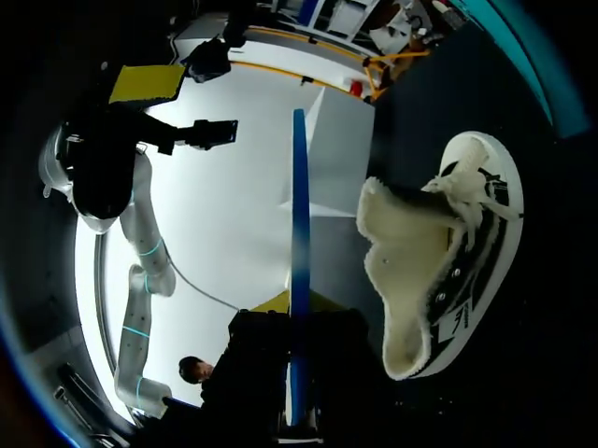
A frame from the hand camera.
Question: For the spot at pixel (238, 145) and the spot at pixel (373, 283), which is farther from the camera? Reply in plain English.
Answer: I'd go with the spot at pixel (238, 145).

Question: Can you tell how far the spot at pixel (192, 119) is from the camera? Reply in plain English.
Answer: Maybe 147 centimeters.

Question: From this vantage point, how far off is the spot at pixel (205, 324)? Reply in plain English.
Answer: Roughly 143 centimeters.

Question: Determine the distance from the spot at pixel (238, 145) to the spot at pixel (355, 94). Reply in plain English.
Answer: approx 137 centimeters

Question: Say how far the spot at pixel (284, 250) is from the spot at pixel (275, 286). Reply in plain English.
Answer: It comes to 32 centimeters.

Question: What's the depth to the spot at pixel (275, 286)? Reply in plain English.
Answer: 160 centimeters or so.

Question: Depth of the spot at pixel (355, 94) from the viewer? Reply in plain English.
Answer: Close to 178 centimeters.

